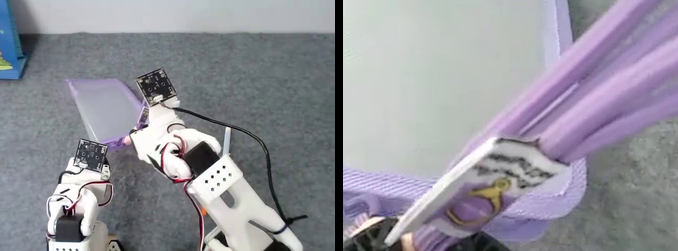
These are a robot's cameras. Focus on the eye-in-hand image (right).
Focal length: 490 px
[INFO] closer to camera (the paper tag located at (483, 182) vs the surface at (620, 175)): The paper tag located at (483, 182)
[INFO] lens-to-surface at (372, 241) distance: 4.6 inches
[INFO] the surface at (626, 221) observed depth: 10.3 inches
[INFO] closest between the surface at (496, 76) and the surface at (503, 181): The surface at (503, 181)
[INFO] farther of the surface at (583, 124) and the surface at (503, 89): The surface at (503, 89)
